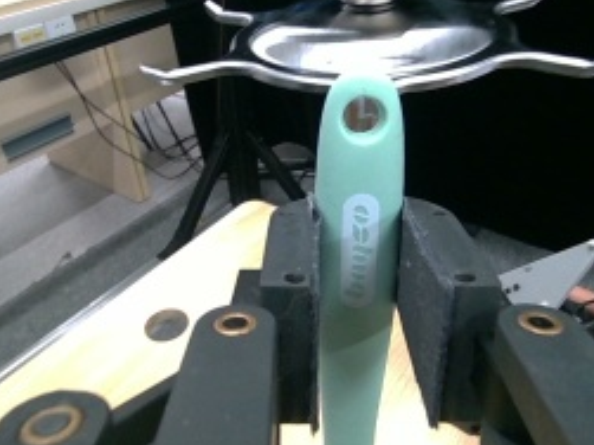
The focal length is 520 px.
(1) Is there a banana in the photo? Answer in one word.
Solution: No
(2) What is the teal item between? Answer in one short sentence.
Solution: The teal item is between the two black jaws of the gripper.
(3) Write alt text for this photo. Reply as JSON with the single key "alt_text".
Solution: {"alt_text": "A black robot gripper holds a teal handle upright over a light wooden table, with a shiny metal object behind it."}
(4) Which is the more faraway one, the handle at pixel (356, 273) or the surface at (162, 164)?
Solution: The surface at (162, 164).
